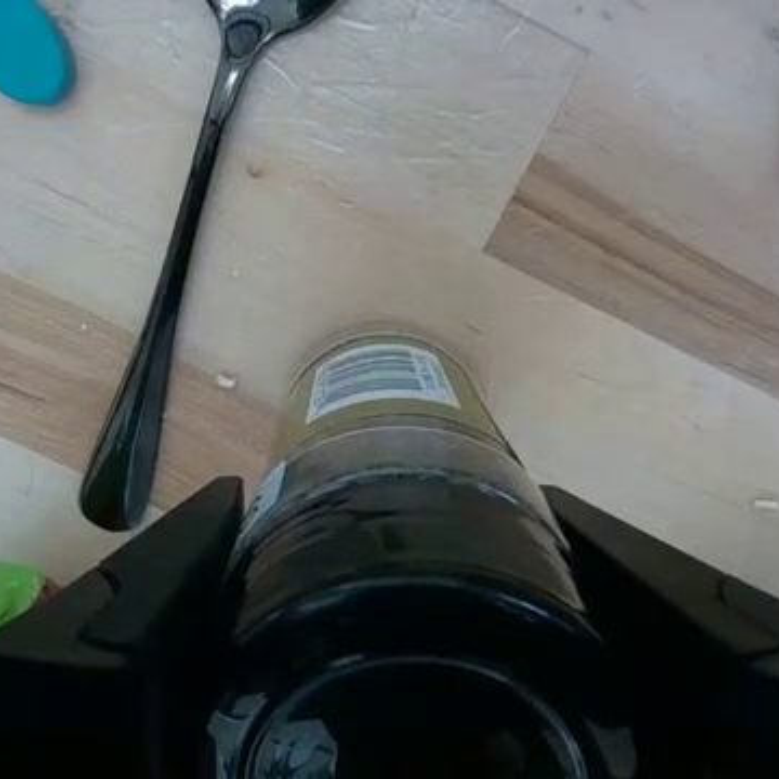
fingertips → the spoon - 3.5 inches
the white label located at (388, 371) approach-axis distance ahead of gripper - 0.7 inches
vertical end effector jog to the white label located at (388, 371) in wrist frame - up: 0.7 inches
